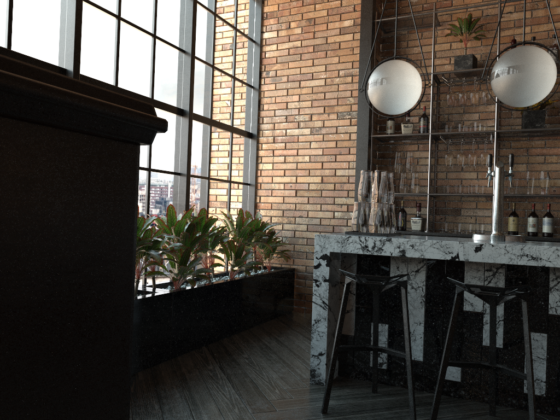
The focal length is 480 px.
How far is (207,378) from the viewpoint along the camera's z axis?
2.94 meters

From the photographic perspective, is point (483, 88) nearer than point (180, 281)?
No

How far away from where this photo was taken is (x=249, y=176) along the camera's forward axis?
534 centimetres

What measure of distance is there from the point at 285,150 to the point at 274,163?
191 mm

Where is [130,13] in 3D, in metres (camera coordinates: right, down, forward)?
(-1.13, -1.48, 3.67)

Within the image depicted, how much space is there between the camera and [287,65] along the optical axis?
521cm

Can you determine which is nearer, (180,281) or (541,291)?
(541,291)

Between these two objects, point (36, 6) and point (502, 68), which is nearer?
point (502, 68)

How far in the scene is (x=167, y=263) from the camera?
4123 millimetres

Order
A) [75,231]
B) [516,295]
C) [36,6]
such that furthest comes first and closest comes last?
[36,6] > [516,295] > [75,231]

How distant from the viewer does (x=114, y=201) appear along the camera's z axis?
25.3 inches

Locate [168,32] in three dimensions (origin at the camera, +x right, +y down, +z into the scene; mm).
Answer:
(-935, -1484, 4055)

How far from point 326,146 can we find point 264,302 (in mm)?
1704

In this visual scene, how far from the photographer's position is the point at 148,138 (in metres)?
0.68

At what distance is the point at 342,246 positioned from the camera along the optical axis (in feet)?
9.35

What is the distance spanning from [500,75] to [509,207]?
224 centimetres

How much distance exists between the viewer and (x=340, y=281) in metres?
3.07

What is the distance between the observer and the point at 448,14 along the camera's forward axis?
4.89 m

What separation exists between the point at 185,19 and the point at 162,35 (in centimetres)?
37

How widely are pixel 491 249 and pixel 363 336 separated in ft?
3.12

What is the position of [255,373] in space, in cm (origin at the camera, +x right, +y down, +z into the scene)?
(-15, 103, 306)

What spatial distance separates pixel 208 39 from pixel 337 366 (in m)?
3.18

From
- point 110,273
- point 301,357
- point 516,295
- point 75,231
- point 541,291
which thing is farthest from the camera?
point 301,357
